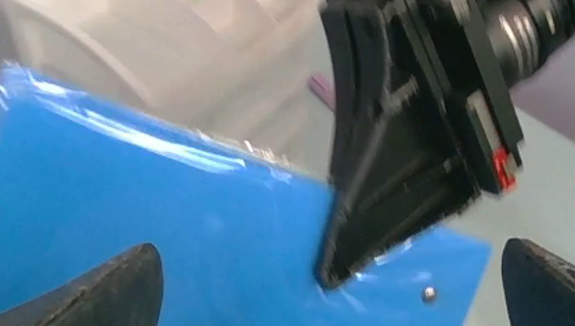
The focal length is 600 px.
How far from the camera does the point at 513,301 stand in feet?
0.439

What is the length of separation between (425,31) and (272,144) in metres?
0.436

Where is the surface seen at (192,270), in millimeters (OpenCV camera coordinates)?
(-36, 42, 233)

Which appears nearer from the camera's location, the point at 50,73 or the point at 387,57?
the point at 387,57

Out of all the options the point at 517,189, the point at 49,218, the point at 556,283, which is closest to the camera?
the point at 556,283

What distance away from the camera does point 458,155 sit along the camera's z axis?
24.9 centimetres

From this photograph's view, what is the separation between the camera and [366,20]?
0.229 m

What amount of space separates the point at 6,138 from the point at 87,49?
0.925 feet

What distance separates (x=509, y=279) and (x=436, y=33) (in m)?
0.121

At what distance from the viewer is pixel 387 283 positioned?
0.268 meters

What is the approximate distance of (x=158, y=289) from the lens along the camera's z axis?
0.148 metres

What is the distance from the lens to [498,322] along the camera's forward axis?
597 mm

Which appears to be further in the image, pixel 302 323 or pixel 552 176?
pixel 552 176

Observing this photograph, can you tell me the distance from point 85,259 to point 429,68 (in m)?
0.147

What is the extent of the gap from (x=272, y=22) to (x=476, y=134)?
0.351m

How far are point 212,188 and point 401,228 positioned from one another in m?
0.086

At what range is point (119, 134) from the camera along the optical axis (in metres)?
0.214

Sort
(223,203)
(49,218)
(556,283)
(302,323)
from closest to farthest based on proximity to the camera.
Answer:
(556,283) < (49,218) < (223,203) < (302,323)

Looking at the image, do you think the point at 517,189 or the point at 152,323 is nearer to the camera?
the point at 152,323

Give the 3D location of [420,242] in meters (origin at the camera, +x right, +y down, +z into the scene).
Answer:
(0.062, 0.037, 0.270)

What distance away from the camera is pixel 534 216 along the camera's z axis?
70.1cm

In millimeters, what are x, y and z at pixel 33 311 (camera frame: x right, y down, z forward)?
(-41, 24, 100)

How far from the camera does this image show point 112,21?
1.632 ft
